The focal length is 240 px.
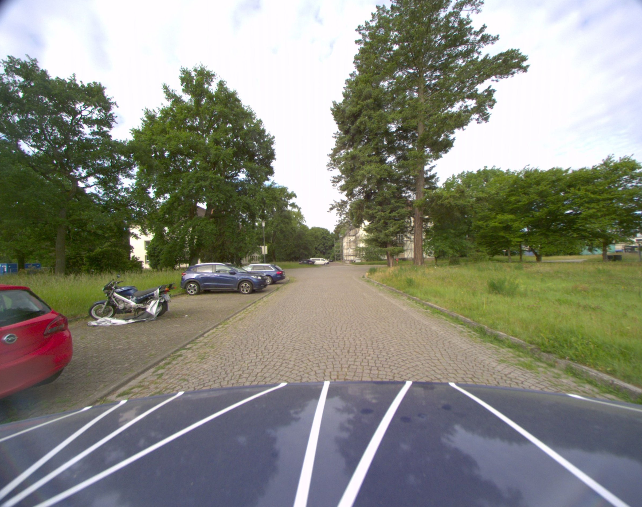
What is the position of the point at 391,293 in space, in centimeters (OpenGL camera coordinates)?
(345, -196, -1174)

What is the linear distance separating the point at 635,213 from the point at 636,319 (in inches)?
1165

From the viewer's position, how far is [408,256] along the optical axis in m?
58.6

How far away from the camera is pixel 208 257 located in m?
49.6

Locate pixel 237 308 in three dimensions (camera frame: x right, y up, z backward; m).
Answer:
(-3.11, -2.08, -9.16)

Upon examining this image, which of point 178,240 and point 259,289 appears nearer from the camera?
point 259,289

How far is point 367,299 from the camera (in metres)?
9.95

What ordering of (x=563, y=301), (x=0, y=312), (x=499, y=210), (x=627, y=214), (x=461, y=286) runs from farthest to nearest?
1. (x=499, y=210)
2. (x=627, y=214)
3. (x=461, y=286)
4. (x=563, y=301)
5. (x=0, y=312)

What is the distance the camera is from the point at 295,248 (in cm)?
7990

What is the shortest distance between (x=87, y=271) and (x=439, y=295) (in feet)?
117

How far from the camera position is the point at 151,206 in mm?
22218

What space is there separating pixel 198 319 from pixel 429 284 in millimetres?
9310

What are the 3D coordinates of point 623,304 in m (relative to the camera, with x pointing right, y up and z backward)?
(8.38, -1.42, -6.46)

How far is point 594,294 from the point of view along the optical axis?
772cm

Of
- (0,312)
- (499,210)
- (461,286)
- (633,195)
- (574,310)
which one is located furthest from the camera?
(499,210)

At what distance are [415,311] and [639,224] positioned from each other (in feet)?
93.9

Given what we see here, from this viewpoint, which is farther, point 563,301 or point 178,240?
point 178,240

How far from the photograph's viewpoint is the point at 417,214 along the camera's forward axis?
76.3ft

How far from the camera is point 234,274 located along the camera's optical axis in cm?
1210

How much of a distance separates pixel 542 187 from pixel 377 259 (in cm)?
3059

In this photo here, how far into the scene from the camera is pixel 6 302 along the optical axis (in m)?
3.01

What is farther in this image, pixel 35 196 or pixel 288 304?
pixel 35 196

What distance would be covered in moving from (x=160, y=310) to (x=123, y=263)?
29251 millimetres
